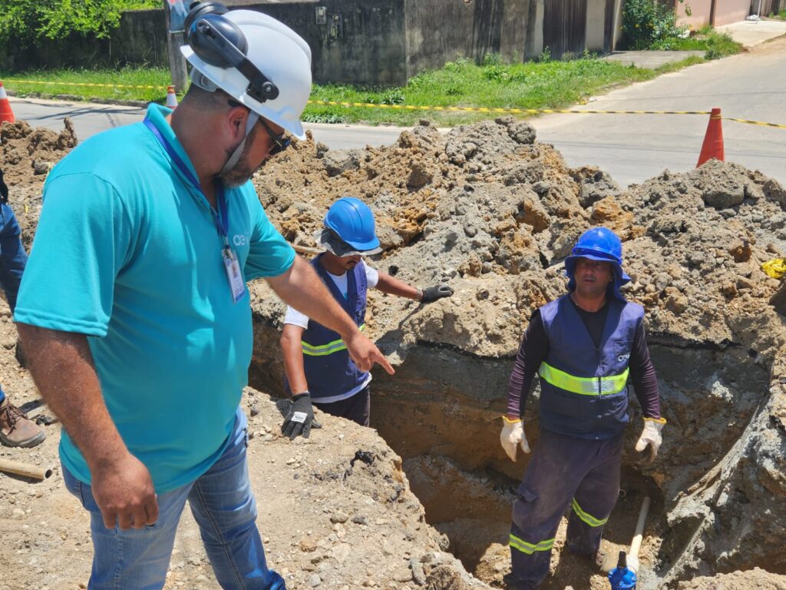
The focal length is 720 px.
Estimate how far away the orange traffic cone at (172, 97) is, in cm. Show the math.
Edges: (173, 85), (171, 109)
True size ≈ 36.5 cm
Size in the image = √((173 − 171)² + (109 − 85)²) = 24 px
Depth = focal length × true size / size in the image = 720 × 36.5 / 24 = 1095.0 cm
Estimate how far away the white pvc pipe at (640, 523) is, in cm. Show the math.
Edges: (649, 496), (632, 556)
True size ≈ 37.5 cm
Size in the image = √((649 − 632)² + (556 − 496)²) = 62 px
Depth = focal length × true size / size in the image = 720 × 37.5 / 62 = 435.5 cm
